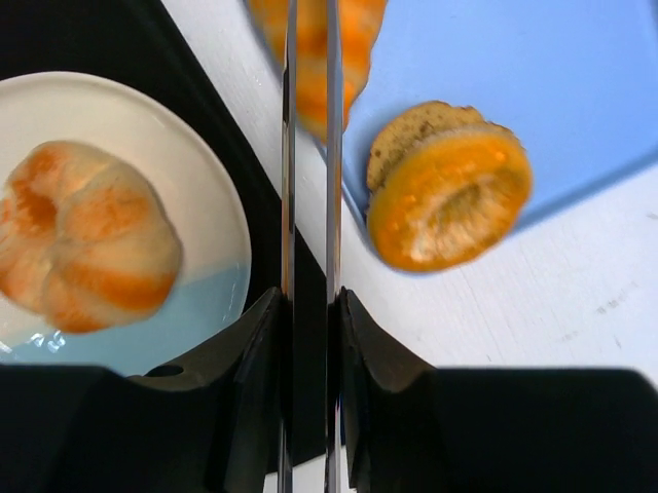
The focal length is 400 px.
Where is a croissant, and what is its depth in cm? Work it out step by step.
Pixel: (89, 245)
Edges: (90, 146), (90, 331)
Apparent span = 331 - 146 = 185 px
True span ≈ 10.4 cm
Distance from the camera = focal length × true span / apparent span = 400 × 10.4 / 185 = 22.5 cm
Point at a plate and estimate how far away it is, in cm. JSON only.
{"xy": [93, 110], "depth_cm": 23.2}
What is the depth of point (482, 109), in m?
0.251
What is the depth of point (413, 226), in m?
0.219
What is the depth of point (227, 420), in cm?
6.8
